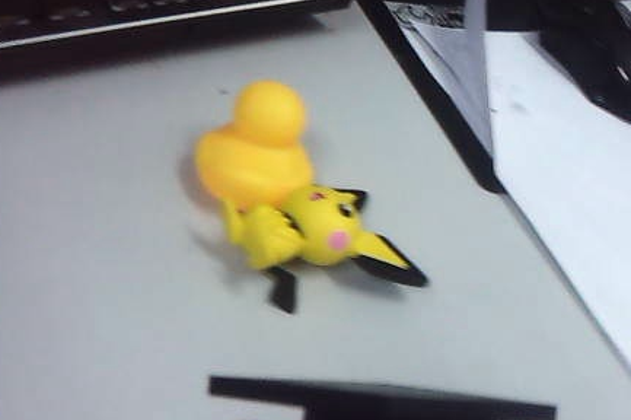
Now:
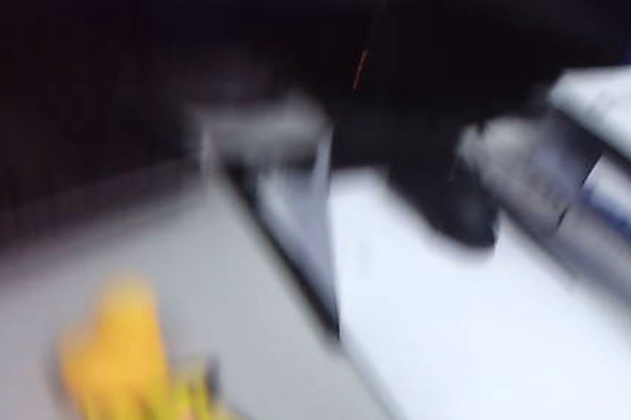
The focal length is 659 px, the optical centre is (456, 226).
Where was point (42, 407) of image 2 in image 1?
[174, 195]
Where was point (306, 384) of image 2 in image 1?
[459, 222]
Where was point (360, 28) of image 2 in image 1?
out of view
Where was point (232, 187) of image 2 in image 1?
[375, 16]
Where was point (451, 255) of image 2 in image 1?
[612, 121]
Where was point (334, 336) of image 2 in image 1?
[487, 179]
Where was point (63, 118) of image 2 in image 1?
out of view
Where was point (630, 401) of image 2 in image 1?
out of view
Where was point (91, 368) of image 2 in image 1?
[230, 154]
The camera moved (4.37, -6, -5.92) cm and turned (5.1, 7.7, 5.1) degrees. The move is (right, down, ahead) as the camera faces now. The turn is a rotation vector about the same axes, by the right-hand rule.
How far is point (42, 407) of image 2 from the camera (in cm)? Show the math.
Same point in image 1: (174, 195)
Lens distortion: small
Corrected for the turn = (174, 195) rotated by (-5.1, -7.7, -5.1) degrees = (63, 285)
Disparity in y = 285 - 407 = -122 px
Pixels from centre = 285 - 226 = 59 px
Depth = (focal length × move down - pixels from centre × move ahead) / disparity = (659 × (-6) - 59 × (-5.92)) / (-122) = (-3954 - (-349.28)) / (-122) = -3604.72 / (-122) = 29.5 cm
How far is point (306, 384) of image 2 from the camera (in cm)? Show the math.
Same point in image 1: (459, 222)
Lens distortion: small
Corrected for the turn = (459, 222) rotated by (-5.1, -7.7, -5.1) degrees = (372, 285)
Disparity in y = 285 - 384 = -99 px
Pixels from centre = 285 - 226 = 59 px
Depth = (focal length × move down - pixels from centre × move ahead) / disparity = (659 × (-6) - 59 × (-5.92)) / (-99) = (-3954 - (-349.28)) / (-99) = -3604.72 / (-99) = 36.4 cm
